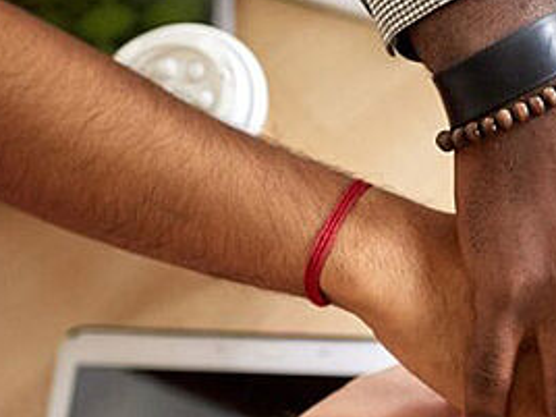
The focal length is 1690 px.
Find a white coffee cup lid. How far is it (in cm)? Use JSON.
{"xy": [204, 71], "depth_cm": 86.1}
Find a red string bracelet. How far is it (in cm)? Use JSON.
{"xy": [330, 239], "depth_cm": 78.6}
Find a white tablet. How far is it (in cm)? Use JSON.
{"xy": [256, 399], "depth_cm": 85.2}
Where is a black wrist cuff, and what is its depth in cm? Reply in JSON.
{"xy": [511, 67], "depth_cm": 73.4}
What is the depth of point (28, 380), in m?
0.881
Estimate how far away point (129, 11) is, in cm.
90.9
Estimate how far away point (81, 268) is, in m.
0.890
